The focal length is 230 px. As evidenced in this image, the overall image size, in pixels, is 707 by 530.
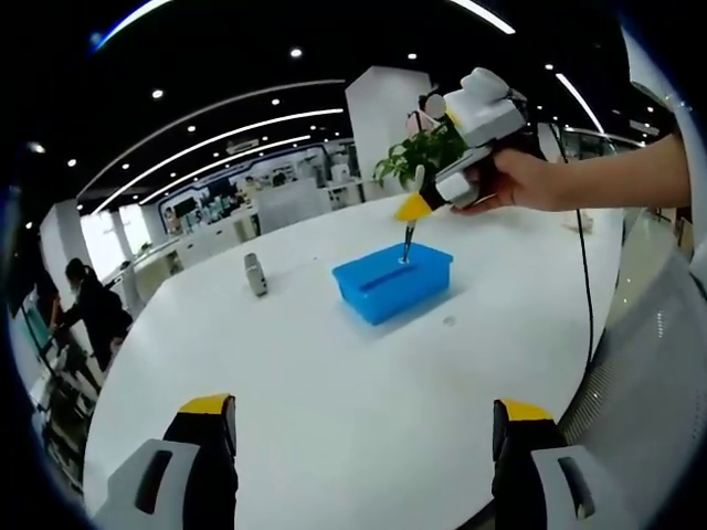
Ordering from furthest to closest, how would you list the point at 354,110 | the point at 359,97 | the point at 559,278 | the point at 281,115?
the point at 281,115
the point at 354,110
the point at 359,97
the point at 559,278

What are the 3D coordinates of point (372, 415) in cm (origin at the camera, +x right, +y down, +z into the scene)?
(0.6, 12.8, 20.6)

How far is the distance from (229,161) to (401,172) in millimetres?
5048

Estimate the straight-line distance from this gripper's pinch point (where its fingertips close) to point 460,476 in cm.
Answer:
12.3

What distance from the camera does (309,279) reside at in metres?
0.49

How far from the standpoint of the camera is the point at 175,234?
3617 millimetres

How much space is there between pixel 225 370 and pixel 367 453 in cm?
24.1

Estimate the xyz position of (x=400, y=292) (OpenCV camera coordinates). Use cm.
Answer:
(4.6, 0.8, 32.2)

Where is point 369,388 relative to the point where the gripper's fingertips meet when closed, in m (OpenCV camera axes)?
(-0.001, 0.052, 0.121)

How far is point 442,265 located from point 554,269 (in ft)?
0.84

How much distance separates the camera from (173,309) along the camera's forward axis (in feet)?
1.65

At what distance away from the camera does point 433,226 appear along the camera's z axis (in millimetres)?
667

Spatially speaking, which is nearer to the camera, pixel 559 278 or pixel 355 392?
pixel 355 392

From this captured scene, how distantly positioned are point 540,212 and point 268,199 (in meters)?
1.61

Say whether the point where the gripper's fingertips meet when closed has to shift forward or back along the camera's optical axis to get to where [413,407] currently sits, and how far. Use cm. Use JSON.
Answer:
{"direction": "forward", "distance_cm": 9.0}

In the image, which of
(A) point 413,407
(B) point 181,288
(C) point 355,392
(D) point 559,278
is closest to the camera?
(A) point 413,407

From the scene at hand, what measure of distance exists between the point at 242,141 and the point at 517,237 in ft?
17.84

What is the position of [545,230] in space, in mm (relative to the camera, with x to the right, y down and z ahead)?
(529, -167, 533)

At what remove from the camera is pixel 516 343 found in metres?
0.24

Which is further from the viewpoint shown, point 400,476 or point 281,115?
point 281,115

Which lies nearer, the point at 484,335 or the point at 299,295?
the point at 484,335

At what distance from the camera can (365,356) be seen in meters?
0.28

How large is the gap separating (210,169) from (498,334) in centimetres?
568.5

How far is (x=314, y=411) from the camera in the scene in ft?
0.72

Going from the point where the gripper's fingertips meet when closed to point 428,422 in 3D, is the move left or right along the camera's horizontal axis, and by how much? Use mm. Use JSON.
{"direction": "right", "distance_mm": 54}

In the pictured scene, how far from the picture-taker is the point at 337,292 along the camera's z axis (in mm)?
428

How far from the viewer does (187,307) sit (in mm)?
495
